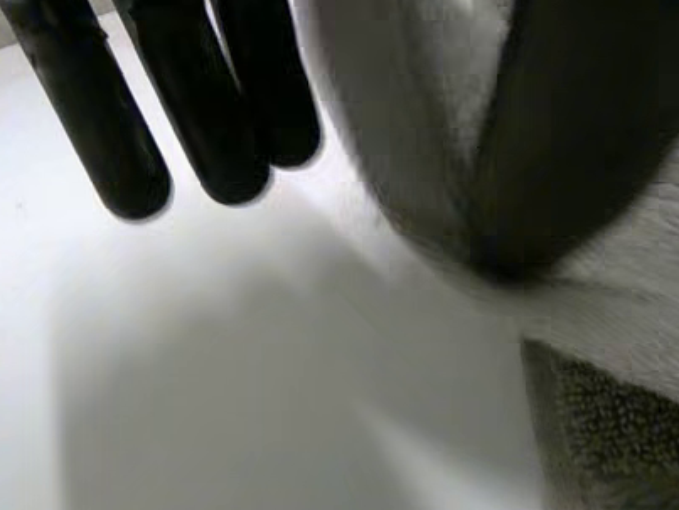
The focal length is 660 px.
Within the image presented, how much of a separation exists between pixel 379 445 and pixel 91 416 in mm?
78

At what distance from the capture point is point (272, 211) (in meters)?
0.238

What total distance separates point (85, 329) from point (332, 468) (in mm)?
98

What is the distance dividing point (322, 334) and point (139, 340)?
0.056 m

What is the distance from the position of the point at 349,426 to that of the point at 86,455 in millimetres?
66

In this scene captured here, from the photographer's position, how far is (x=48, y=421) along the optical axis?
0.586 ft

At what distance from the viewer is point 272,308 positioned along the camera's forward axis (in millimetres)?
197

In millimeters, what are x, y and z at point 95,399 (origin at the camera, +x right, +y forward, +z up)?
(-66, 182, -39)

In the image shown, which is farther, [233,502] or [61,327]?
[61,327]

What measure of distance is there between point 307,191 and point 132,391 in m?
0.098

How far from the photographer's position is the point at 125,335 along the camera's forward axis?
0.656 ft

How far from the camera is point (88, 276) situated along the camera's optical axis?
9.02 inches

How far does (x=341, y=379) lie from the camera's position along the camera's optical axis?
0.563 feet

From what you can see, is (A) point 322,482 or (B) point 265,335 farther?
(B) point 265,335

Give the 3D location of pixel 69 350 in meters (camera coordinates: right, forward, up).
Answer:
(-0.081, 0.200, -0.029)

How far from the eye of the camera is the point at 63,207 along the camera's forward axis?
27.6cm

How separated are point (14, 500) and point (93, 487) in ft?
0.066

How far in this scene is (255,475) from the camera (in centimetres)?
15.4

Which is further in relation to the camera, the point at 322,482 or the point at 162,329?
the point at 162,329

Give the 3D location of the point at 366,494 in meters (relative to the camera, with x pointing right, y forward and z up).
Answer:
(0.006, 0.145, -0.051)

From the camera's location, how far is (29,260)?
24.7cm
